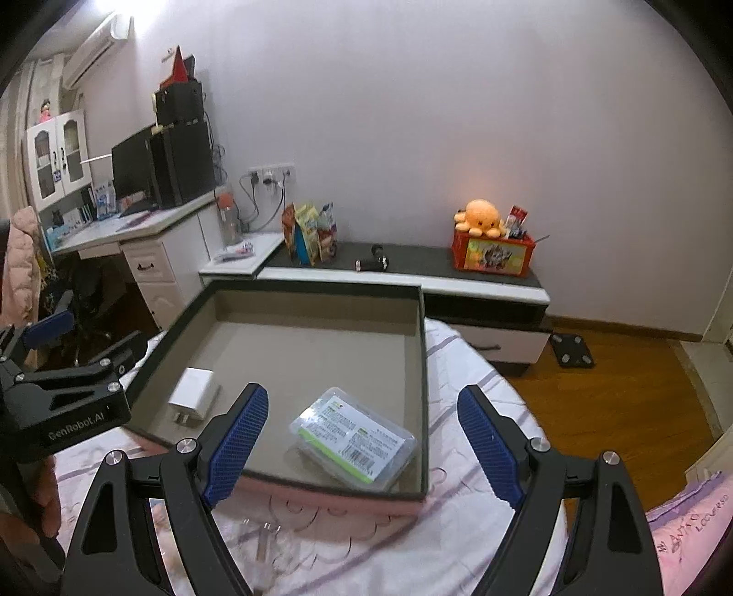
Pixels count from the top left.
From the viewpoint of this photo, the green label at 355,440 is 19.6 cm away.
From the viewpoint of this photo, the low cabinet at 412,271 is 108.5 cm away.
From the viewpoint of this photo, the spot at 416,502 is 14.5 cm away.
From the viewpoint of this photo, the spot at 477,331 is 103.8 cm away.
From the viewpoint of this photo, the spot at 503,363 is 112.1 cm away.
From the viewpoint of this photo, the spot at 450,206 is 114.4 cm away.
